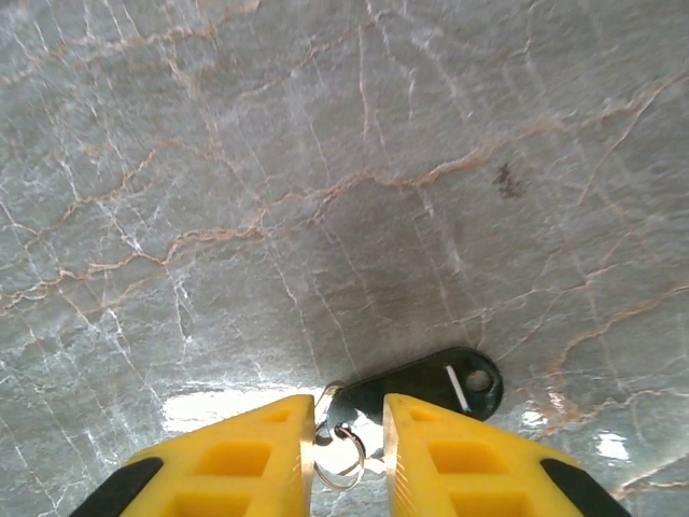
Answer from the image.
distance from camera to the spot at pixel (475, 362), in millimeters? roughly 111 millimeters
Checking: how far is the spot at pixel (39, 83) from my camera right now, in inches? roughly 4.6 inches
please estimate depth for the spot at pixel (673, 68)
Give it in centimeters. roughly 9.7 centimeters
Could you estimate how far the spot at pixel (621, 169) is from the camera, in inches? roughly 4.0 inches
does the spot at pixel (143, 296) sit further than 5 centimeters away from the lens yes
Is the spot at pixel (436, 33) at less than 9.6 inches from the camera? yes
